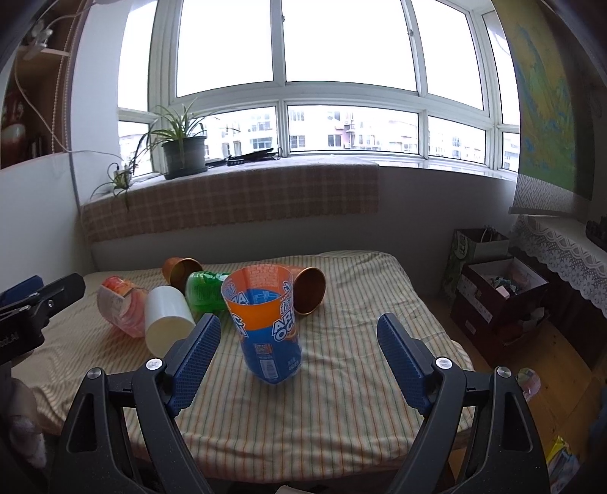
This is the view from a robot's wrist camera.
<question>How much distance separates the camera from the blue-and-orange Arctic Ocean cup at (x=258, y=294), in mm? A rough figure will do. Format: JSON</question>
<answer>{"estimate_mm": 242}</answer>
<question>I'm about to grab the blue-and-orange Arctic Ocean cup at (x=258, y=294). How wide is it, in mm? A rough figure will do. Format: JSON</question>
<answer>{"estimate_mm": 53}</answer>
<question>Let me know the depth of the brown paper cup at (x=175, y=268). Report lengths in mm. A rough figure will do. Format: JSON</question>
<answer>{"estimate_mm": 366}</answer>
